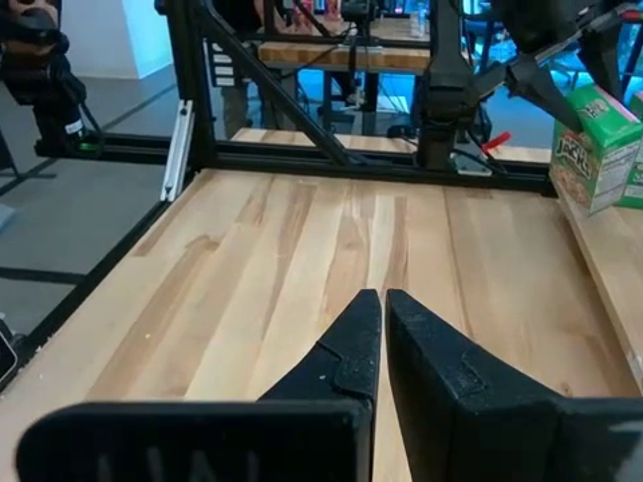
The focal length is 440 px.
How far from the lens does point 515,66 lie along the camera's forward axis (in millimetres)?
395

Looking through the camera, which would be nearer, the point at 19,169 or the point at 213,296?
the point at 213,296

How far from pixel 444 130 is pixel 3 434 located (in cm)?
58.3

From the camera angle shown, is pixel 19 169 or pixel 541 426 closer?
pixel 541 426

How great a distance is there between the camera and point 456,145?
0.671m

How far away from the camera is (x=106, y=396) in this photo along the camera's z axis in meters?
0.347

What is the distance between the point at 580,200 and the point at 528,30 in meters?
0.181

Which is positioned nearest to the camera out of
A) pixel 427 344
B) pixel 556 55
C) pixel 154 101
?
pixel 427 344

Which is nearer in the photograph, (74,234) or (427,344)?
(427,344)

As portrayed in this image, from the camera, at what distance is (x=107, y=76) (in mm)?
3834

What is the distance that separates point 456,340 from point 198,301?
393 millimetres

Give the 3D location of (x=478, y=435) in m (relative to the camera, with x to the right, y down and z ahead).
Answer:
(0.019, 0.023, 0.051)

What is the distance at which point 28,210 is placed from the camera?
7.273 feet

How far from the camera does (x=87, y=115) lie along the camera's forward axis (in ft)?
2.377

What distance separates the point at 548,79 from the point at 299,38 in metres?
1.353

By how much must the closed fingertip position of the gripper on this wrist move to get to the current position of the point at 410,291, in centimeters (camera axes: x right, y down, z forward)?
(7.6, 3.4, 34.3)

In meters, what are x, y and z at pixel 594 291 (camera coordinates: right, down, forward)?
(0.290, 0.054, 0.447)

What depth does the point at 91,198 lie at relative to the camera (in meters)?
2.327

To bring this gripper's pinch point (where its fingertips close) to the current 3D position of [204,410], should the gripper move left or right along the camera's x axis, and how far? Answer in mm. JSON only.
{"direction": "left", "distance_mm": 27}

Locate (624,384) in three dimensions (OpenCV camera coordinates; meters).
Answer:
(0.252, 0.120, 0.347)

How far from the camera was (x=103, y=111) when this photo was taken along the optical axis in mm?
3237

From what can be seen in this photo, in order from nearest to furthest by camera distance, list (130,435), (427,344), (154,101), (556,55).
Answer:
1. (130,435)
2. (427,344)
3. (556,55)
4. (154,101)

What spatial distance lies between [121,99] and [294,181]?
3363 mm

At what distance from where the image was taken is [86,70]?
3816 millimetres

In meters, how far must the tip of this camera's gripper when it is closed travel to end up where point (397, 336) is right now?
0.022

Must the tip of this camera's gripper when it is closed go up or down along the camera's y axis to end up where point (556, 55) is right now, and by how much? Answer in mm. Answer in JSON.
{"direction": "up", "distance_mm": 196}
